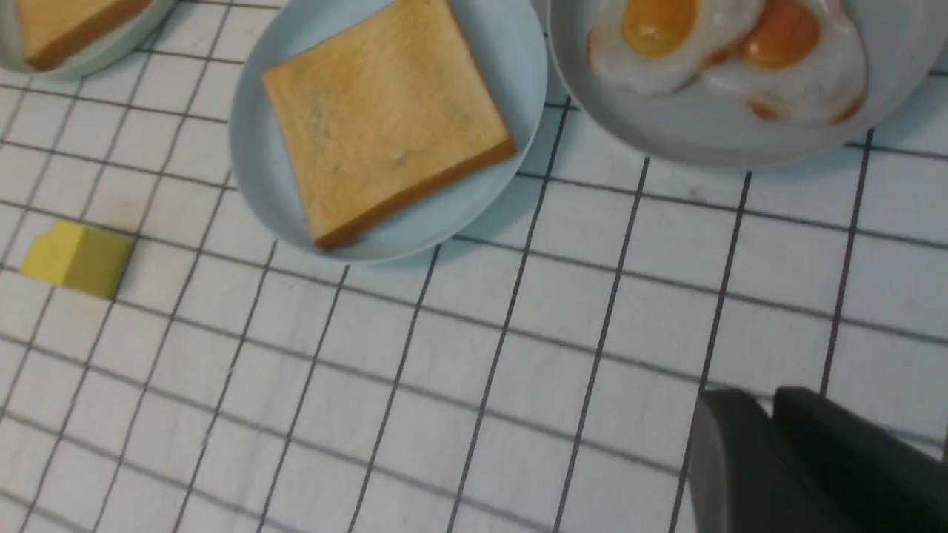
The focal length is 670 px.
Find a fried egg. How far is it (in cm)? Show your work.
Pixel: (656, 39)
Endpoints: (587, 47), (735, 47)
Span in pixels = 735 - 587 = 148 px
Physical span: about 7.6 cm
Depth = focal length * physical span / span in pixels = 670 * 7.6 / 148 = 34.4 cm
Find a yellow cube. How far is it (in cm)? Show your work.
Pixel: (77, 256)
Endpoints: (66, 287), (85, 225)
Span in pixels = sqrt((85 - 66)^2 + (287 - 225)^2) = 65 px
Physical span: about 3.7 cm
Depth = focal length * physical span / span in pixels = 670 * 3.7 / 65 = 38.1 cm
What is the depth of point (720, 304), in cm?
31.5
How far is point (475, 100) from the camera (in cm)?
35.4
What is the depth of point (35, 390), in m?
0.420
